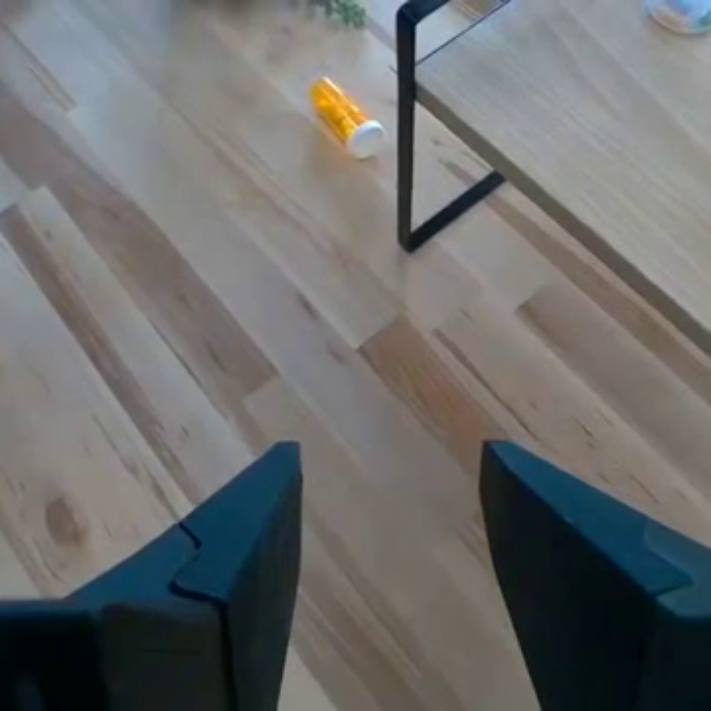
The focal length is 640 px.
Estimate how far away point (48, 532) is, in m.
0.368
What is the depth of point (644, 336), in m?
0.389
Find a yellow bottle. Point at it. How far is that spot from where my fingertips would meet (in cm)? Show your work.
Where the fingertips would meet: pixel (401, 465), depth ≈ 10.9 cm
Yellow bottle: pixel (360, 131), depth ≈ 44.2 cm
Ahead = object depth - fingertip depth = 44.2 - 10.9 = 33.3 cm
Right of the fingertips ≈ 0.4 cm
Down from the fingertips ≈ -17.5 cm
Total distance = √(ahead² + right² + down²) = √(33.3² + 0.4² + (-17.5)²) = 37.6 cm
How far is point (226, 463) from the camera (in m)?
0.377
